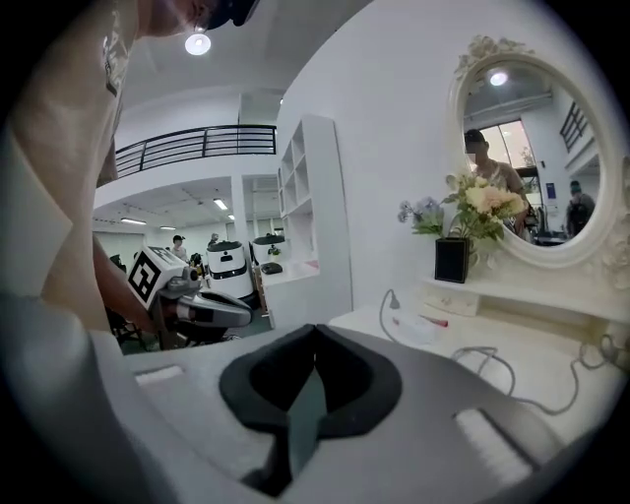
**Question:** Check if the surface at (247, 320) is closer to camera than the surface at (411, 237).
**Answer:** Yes

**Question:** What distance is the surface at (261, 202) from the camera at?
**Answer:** Approximately 399.5 centimeters

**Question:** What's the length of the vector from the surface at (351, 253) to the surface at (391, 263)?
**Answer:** Approximately 35.9 centimeters

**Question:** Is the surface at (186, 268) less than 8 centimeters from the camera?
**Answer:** No

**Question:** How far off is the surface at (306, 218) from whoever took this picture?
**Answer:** Approximately 171.2 centimeters

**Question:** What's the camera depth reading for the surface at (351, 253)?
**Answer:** Approximately 107.3 centimeters

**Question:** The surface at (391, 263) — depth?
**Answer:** Approximately 74.5 centimeters

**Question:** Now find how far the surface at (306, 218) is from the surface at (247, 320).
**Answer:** Approximately 158.8 centimeters

